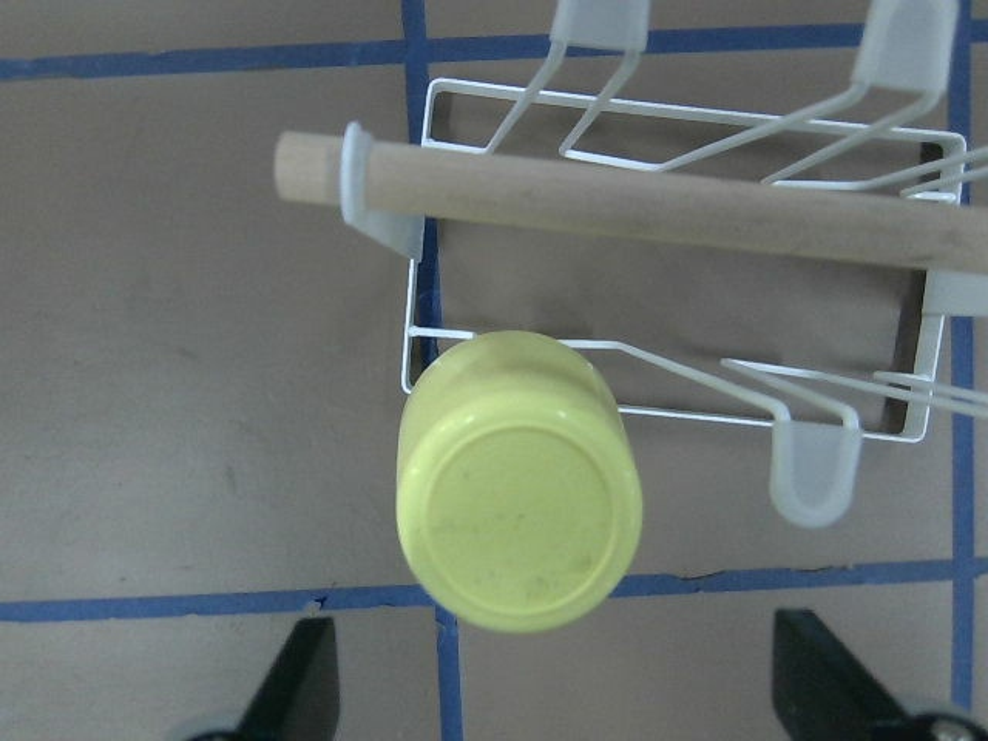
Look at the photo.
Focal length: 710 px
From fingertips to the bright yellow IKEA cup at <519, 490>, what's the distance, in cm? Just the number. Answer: 3.3
